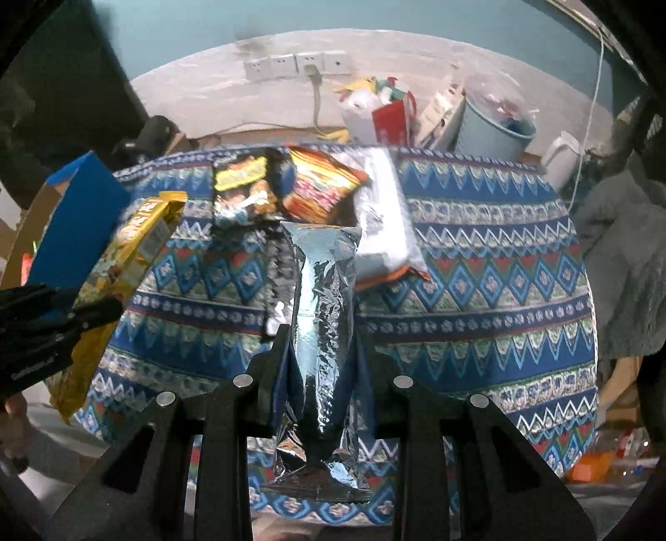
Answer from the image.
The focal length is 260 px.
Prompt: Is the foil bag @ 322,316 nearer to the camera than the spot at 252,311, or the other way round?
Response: Pretty sure it's the foil bag @ 322,316.

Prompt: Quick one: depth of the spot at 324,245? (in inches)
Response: Looks like 5.1 inches.

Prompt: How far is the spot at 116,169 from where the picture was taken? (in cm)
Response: It's about 68.6 centimetres away.

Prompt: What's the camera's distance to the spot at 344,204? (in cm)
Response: I'd estimate 22.0 centimetres.

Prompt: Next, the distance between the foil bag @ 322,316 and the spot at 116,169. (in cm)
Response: Best guess: 105.2 centimetres.

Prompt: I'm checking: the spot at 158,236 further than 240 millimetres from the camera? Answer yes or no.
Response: No

